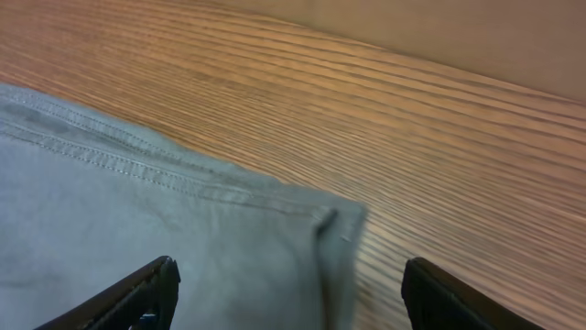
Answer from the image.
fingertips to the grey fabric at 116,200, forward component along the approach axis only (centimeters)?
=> 8.9
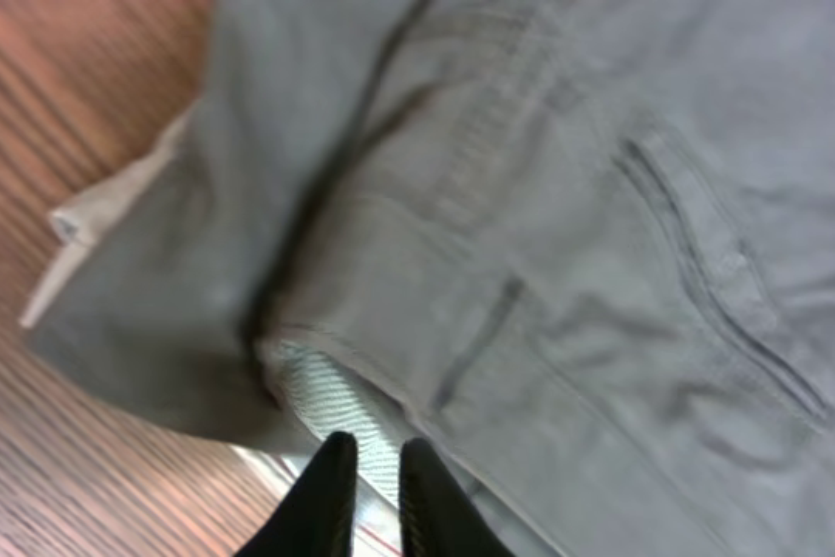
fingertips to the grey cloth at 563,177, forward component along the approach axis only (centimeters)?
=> 8.4
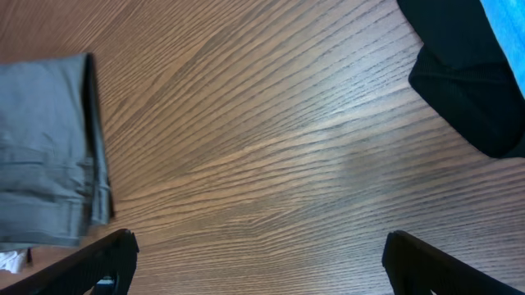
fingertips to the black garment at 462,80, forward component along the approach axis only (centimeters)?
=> 10.9
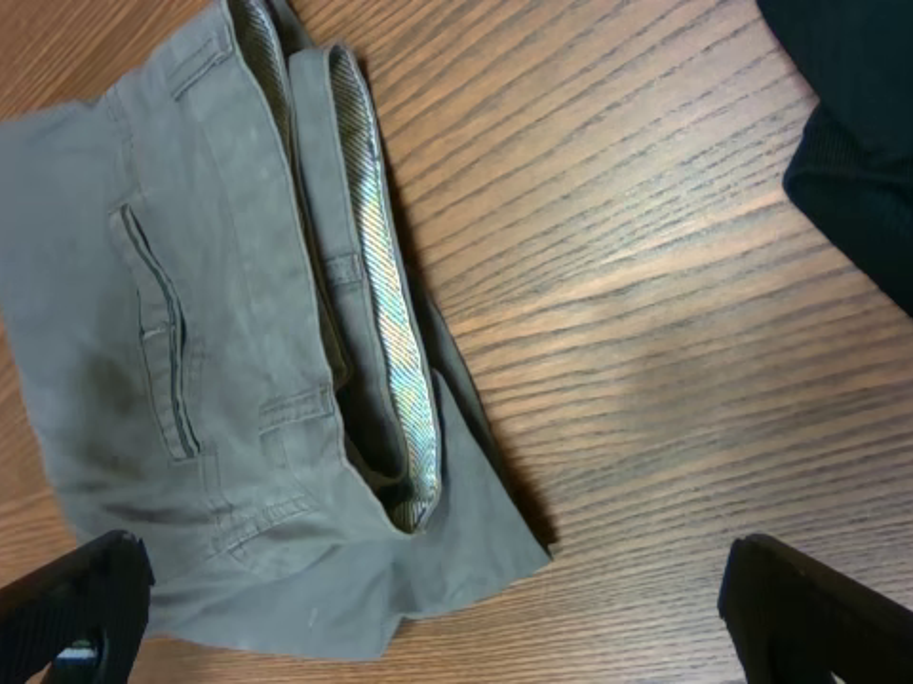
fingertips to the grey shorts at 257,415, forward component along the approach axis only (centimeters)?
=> 15.6
